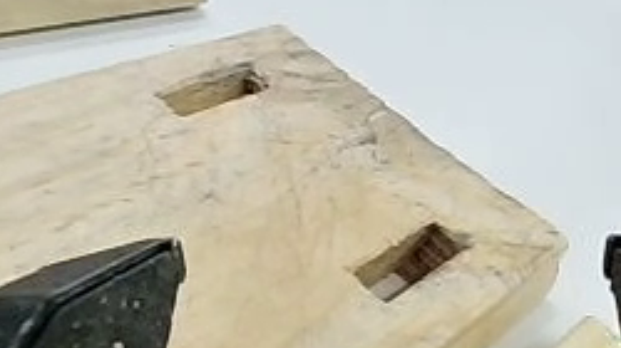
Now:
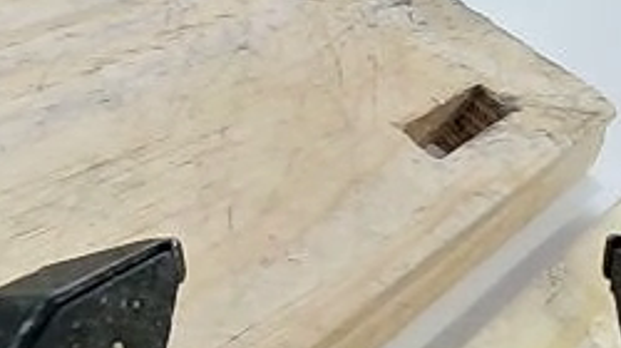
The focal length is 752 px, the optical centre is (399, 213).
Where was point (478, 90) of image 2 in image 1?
[433, 228]
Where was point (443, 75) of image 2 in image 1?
[399, 215]
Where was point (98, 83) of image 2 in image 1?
[66, 240]
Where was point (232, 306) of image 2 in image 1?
out of view
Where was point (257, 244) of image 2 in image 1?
out of view
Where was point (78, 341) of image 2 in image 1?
on the gripper
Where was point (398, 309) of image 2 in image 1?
out of view
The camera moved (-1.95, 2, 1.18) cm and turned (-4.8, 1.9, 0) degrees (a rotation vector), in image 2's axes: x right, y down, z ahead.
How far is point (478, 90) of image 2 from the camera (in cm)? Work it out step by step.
In image 1: (433, 228)
Lens distortion: small
With the camera's turn undone = (433, 228) rotated by (4.8, -1.9, 0) degrees = (408, 165)
Shift in y = 165 - 90 = 75 px
Pixels from centre = 165 - 213 = -48 px
Depth = (focal length × move down - pixels from centre × move ahead) / shift = (752 × 2 - (-48) × 1.18) / 75 = (1504 - (-56.64)) / 75 = 1560.64 / 75 = 20.8 cm
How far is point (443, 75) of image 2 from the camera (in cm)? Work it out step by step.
In image 1: (399, 215)
Lens distortion: small
With the camera's turn undone = (399, 215) rotated by (4.8, -1.9, 0) degrees = (374, 152)
Shift in y = 152 - 75 = 77 px
Pixels from centre = 152 - 213 = -61 px
Depth = (focal length × move down - pixels from centre × move ahead) / shift = (752 × 2 - (-61) × 1.18) / 77 = (1504 - (-71.98)) / 77 = 1575.98 / 77 = 20.5 cm
